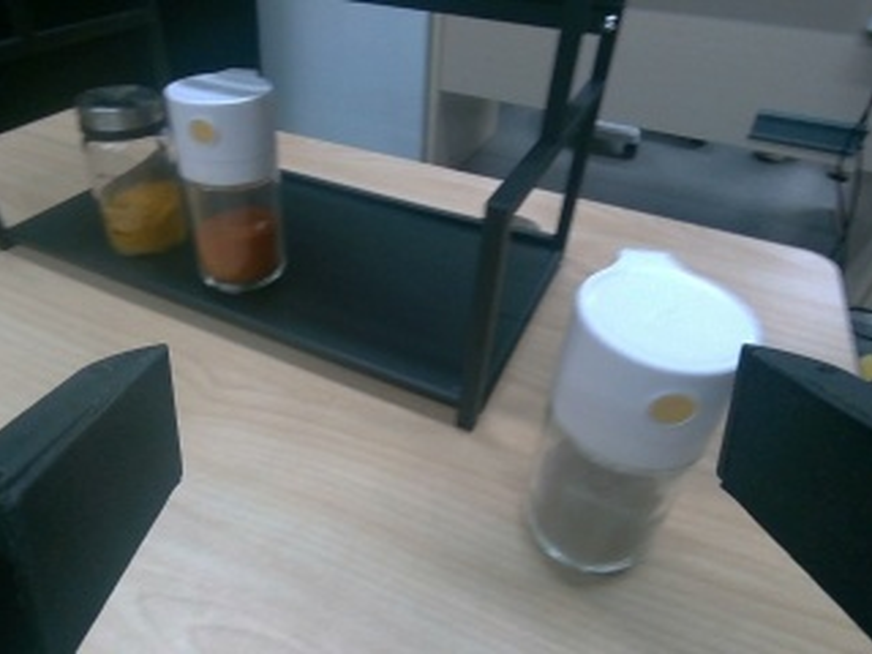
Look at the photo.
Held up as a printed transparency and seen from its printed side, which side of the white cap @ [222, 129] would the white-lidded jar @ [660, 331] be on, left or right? Right
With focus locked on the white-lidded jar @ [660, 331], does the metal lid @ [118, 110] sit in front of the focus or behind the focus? Behind the focus
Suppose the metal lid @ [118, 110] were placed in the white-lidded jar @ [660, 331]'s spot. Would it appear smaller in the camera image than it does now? No
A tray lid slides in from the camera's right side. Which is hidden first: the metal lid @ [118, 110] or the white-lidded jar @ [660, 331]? The white-lidded jar
